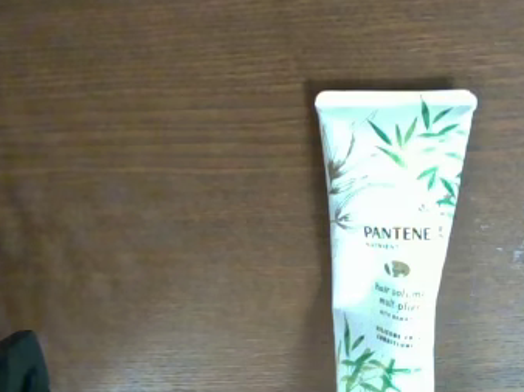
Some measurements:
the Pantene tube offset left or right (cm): 5 right
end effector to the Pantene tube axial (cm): 15
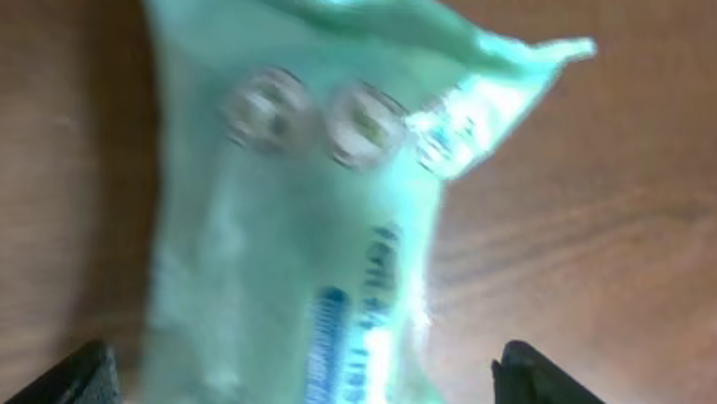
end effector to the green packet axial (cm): 2
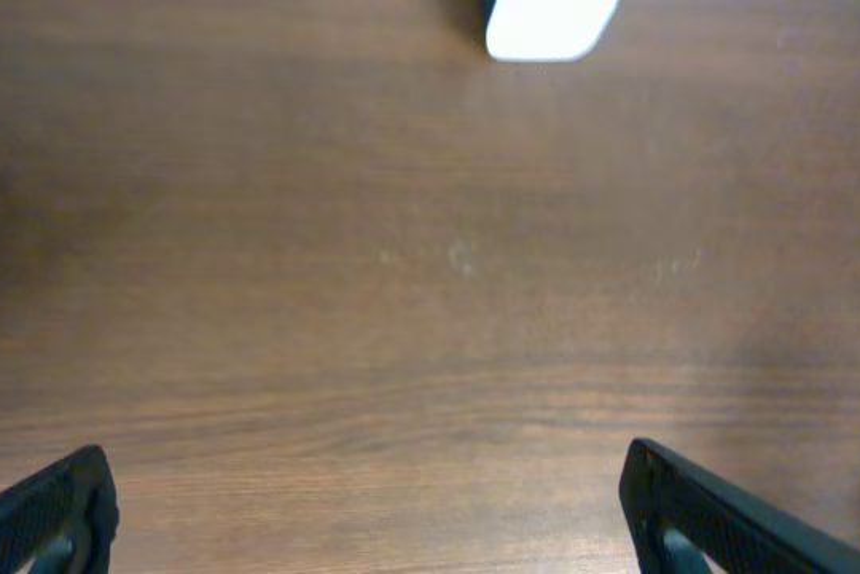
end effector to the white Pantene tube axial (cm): 35
